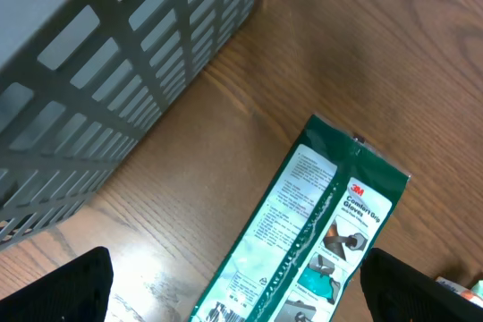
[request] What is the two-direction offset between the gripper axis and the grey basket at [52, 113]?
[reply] 0.078 m left and 0.036 m up
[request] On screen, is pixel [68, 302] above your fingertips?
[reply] no
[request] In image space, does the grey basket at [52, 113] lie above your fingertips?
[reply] yes
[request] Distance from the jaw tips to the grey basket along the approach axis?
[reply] 0.050 m
